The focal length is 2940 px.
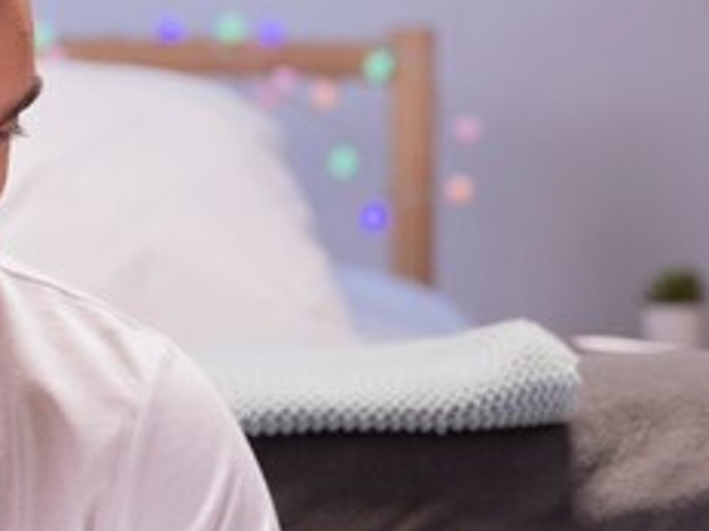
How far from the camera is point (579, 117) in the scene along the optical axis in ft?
12.3

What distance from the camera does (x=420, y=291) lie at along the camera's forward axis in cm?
323

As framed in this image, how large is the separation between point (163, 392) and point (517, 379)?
362 millimetres

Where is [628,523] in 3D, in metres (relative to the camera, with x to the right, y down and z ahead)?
(0.18, 0.17, 1.91)

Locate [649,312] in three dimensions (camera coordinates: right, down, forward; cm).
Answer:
(36, 6, 360)

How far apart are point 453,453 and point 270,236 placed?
1.06m

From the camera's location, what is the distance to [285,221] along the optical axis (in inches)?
118

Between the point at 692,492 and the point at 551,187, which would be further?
the point at 551,187

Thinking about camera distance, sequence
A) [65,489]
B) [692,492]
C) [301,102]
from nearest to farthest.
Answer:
[65,489] → [692,492] → [301,102]

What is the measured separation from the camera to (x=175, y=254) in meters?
2.89

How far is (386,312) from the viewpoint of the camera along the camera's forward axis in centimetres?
307

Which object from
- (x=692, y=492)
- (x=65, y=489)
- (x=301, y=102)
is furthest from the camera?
(x=301, y=102)

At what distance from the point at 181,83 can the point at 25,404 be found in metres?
1.60

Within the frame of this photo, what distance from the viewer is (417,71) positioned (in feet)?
11.7

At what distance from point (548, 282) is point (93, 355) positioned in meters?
2.15

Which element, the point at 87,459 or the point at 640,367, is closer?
the point at 87,459

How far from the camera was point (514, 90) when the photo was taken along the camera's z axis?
373cm

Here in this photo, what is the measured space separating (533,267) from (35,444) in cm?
218

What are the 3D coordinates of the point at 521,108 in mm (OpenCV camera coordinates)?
(210, -198, 3727)

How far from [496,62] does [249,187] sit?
0.77 metres

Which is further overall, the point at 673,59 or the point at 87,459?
the point at 673,59

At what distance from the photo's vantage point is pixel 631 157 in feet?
12.3

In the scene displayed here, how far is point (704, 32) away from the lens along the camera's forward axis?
3759 mm
